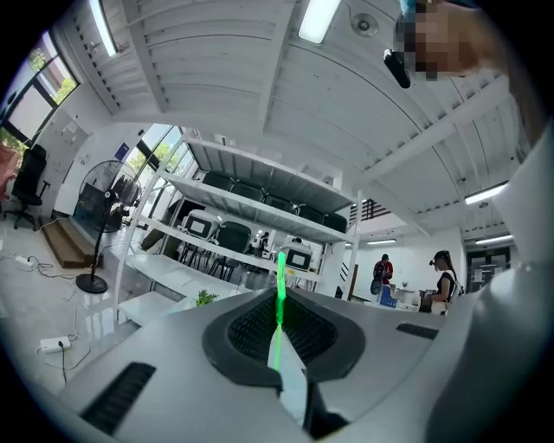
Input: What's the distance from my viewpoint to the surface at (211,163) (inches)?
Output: That's 55.1 inches.
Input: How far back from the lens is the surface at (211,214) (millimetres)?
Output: It's roughly 1109 millimetres from the lens.
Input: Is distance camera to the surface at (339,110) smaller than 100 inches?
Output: Yes.
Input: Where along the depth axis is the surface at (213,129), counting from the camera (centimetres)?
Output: Looks like 172.9 centimetres.
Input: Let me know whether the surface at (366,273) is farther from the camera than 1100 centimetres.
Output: No.
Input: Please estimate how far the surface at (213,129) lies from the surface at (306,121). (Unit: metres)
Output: Estimated: 1.463 metres.
